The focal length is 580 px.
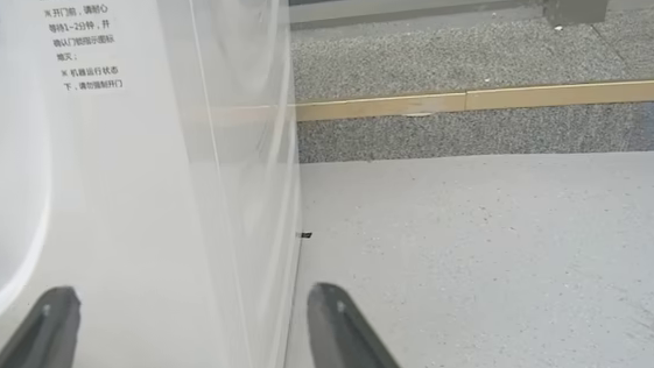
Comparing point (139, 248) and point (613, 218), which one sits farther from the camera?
point (613, 218)

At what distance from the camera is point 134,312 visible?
1.122ft

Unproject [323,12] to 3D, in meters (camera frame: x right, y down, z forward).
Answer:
(-0.013, -0.336, 1.179)

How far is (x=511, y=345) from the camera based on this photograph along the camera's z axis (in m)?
0.690

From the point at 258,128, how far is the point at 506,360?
1.315 feet

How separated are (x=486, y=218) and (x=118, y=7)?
72.8 centimetres

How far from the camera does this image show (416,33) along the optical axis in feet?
3.740

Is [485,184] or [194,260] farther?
[485,184]

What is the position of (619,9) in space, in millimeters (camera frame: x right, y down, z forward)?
(493, -299, 1139)

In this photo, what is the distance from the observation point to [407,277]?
78.4 centimetres

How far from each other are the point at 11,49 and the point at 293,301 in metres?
0.519

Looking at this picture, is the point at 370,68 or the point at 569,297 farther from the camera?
the point at 370,68

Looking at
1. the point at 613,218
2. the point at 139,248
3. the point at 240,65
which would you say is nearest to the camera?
the point at 139,248

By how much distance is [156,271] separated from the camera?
321mm

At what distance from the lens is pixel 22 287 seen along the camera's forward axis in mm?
335

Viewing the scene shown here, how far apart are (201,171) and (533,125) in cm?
78.4

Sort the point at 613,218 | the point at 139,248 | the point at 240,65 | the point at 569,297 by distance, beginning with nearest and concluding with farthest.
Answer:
1. the point at 139,248
2. the point at 240,65
3. the point at 569,297
4. the point at 613,218

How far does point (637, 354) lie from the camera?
2.233 feet

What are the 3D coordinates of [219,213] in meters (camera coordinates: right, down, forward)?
(-0.063, 0.017, 0.336)

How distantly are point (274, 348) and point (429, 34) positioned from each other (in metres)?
0.752

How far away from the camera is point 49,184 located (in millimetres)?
290

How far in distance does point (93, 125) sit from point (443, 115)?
76.9 centimetres

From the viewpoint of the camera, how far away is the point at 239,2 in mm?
392
